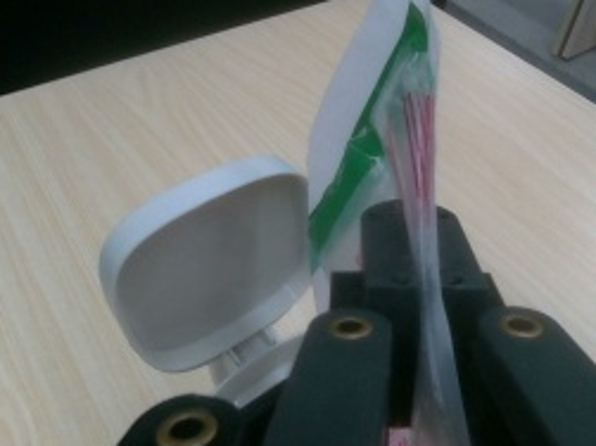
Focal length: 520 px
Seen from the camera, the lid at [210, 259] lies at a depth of 16.7 cm.
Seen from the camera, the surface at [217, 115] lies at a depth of 45.1 cm.
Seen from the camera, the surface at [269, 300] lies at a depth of 20.3 cm.
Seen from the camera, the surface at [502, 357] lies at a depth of 6.2 cm.
